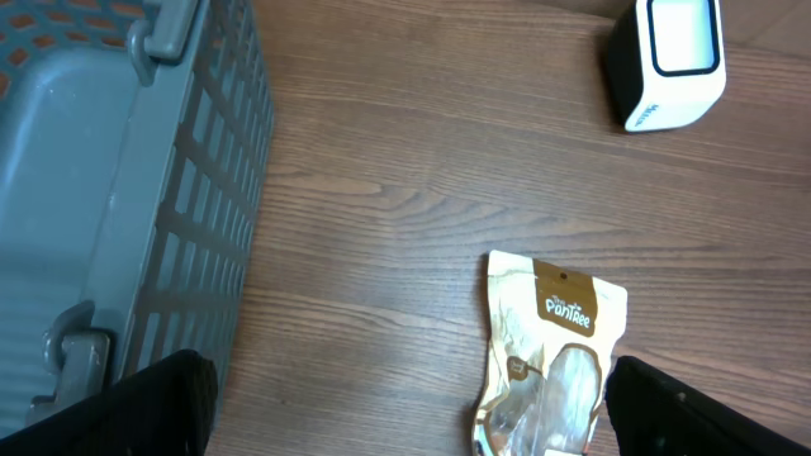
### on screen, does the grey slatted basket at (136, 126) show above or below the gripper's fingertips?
above

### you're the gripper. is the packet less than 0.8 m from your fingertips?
yes

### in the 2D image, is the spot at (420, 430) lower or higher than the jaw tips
lower

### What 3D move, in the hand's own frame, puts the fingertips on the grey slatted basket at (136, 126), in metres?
0.104 m left, 0.038 m up, 0.088 m forward

